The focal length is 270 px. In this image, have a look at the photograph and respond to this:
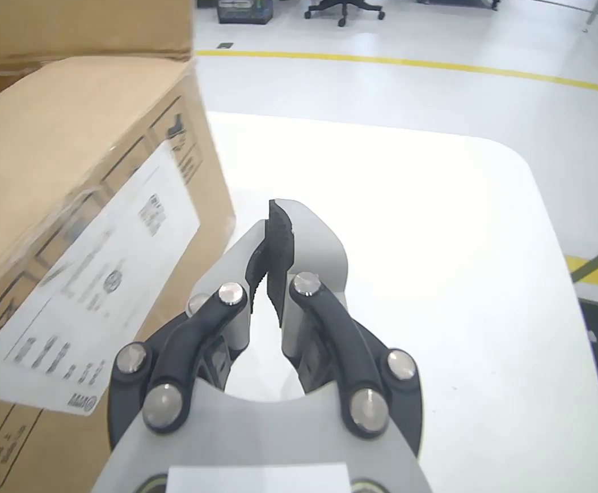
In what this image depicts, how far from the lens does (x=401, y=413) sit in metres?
0.064

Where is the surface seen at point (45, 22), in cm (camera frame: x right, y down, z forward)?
(-17.4, -15.3, 14.7)

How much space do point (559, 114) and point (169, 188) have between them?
6.883 ft

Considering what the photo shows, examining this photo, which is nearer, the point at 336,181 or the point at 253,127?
the point at 336,181

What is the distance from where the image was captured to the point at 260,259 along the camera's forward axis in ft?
0.344

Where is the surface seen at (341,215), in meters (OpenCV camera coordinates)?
(0.042, -0.032, 0.284)

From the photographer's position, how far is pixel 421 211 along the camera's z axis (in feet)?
0.936

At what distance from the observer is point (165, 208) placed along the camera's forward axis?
158 millimetres

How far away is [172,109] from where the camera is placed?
13.9cm

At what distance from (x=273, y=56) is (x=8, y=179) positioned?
7.034ft

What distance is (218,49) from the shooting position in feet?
6.155

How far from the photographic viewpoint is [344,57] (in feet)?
5.802

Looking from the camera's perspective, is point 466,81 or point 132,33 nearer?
point 132,33

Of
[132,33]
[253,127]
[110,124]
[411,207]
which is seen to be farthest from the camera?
[253,127]

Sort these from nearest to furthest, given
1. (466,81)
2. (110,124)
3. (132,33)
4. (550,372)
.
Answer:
(110,124) < (132,33) < (550,372) < (466,81)

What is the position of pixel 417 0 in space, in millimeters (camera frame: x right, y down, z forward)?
(1168, -2387, 2423)

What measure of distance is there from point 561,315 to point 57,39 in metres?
0.437

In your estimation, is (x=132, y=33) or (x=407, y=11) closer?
(x=132, y=33)

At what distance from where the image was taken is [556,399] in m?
0.196

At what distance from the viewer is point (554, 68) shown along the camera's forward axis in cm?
172.4

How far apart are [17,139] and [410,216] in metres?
0.302

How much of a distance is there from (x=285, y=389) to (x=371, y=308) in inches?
3.59

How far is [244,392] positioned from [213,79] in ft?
6.361
